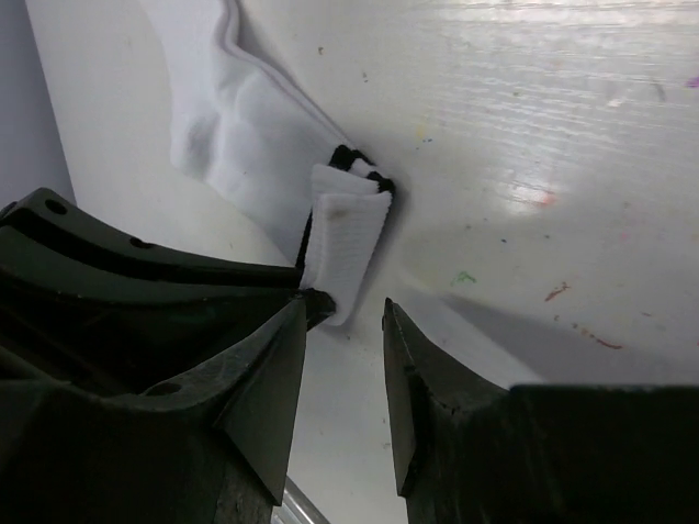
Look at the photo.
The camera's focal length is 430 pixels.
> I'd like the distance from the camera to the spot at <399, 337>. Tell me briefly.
10.7 centimeters from the camera.
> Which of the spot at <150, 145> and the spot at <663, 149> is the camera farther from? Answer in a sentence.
The spot at <150, 145> is further.
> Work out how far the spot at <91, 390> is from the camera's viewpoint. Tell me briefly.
Close to 15.6 centimeters.
